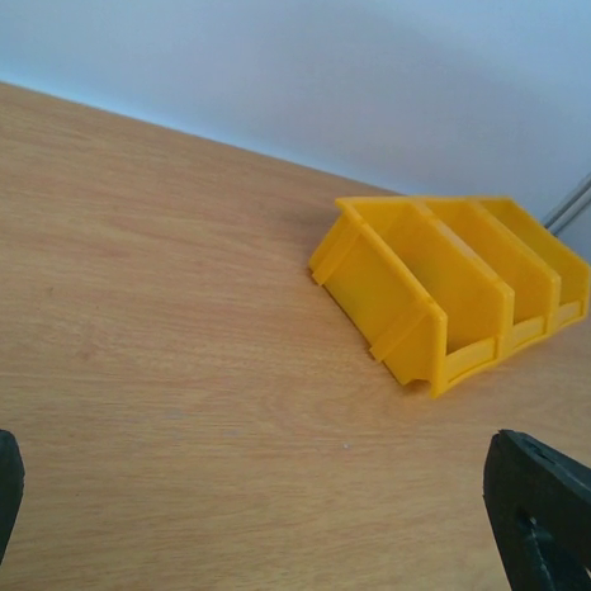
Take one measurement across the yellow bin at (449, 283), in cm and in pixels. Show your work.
True span: about 17.6 cm
Edges: (412, 198), (498, 360)
Span in the image = sqrt((498 - 412)^2 + (360 - 198)^2) = 183 px
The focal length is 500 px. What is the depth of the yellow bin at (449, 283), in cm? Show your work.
Depth = focal length * true span / span in the image = 500 * 17.6 / 183 = 48.1 cm
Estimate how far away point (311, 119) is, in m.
0.63
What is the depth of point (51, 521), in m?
0.24
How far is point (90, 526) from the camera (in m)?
0.24
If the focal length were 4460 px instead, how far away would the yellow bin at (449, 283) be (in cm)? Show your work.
Depth = focal length * true span / span in the image = 4460 * 17.6 / 183 = 428.9 cm
